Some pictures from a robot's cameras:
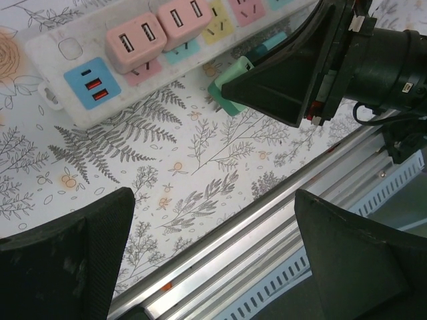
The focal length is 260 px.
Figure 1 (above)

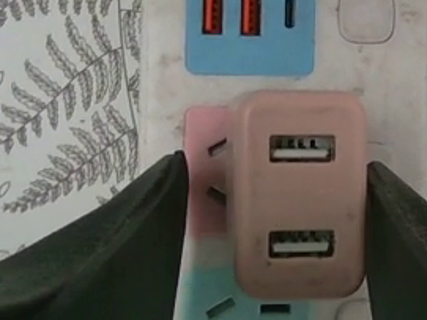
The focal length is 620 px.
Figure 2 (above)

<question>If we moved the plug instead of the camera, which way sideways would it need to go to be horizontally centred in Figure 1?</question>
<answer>right</answer>
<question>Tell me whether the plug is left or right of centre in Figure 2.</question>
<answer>right</answer>
